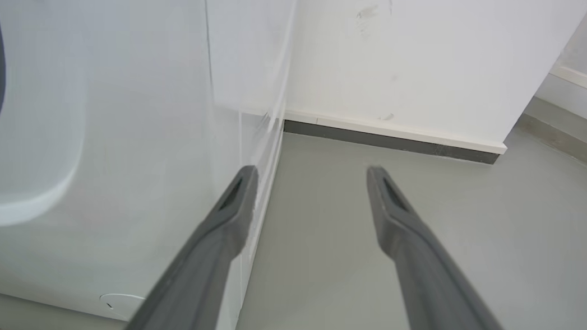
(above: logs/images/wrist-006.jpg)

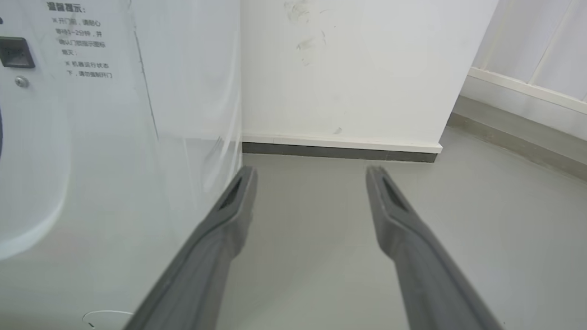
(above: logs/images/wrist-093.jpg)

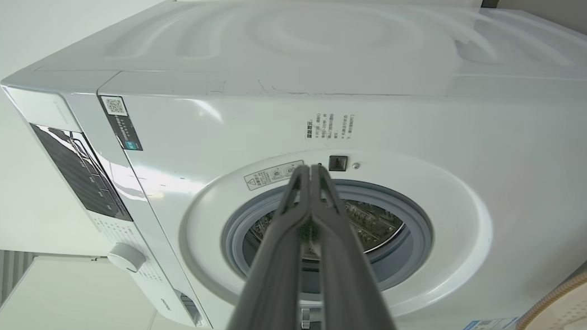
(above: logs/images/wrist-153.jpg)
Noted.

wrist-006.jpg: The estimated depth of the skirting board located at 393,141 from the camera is 85.3 centimetres.
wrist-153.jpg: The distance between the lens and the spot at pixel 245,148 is 30.6 centimetres.
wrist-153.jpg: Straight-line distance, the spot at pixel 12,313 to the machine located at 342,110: 169.9 centimetres.
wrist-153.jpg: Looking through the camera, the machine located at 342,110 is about 27.1 centimetres away.
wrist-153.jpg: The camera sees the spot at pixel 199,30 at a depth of 43.7 centimetres.
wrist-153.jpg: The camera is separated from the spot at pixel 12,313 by 118.5 centimetres.
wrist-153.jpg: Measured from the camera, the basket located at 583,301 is 37.1 centimetres away.
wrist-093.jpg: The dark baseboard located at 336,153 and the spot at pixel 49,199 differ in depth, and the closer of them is the spot at pixel 49,199.
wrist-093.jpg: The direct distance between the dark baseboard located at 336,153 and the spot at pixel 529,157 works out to 84.8 centimetres.
